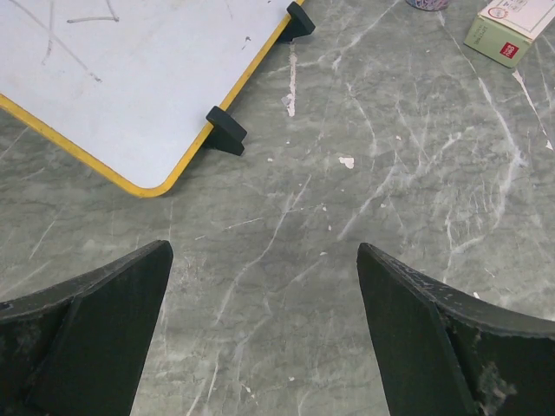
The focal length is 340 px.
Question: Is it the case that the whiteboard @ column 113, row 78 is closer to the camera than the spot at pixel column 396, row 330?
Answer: nope

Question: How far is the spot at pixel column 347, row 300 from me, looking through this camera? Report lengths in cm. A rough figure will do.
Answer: 23 cm

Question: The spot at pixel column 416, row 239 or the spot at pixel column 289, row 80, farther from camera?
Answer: the spot at pixel column 289, row 80

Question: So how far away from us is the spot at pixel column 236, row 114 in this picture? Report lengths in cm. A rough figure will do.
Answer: 30 cm

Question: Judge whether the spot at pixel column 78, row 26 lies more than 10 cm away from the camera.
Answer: yep

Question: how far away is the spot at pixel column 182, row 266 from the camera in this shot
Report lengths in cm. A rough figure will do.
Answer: 23 cm

